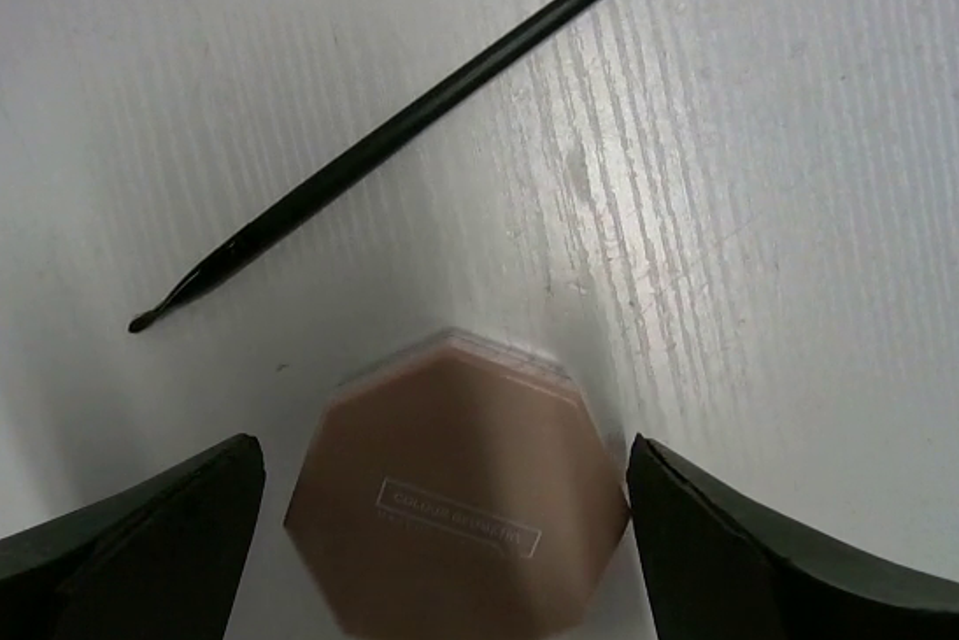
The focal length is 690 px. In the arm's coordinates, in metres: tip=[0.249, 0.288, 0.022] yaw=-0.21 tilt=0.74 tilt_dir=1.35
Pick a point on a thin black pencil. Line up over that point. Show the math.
Thin black pencil: at (414, 118)
Spot straight below the gripper: (443, 455)
Offset right in the picture ~ -0.007 m
Offset up in the picture ~ 0.071 m
Picture right, in the arm's axes = (cos(yaw), sin(yaw)) = (cos(-0.21), sin(-0.21)) = (0.978, -0.208)
Picture up, in the arm's axes = (-sin(yaw), cos(yaw)) = (0.208, 0.978)
Move = offset right * picture right + offset up * picture up = -0.007 * (0.978, -0.208) + 0.071 * (0.208, 0.978) = (0.008, 0.071) m
New position = tip + move = (0.249, 0.288) + (0.008, 0.071) = (0.257, 0.359) m
Distance to move = sqrt(0.008**2 + 0.071**2) = 0.071 m
Already lined up (within 0.02 m)? 0.071 >= 0.02, so no
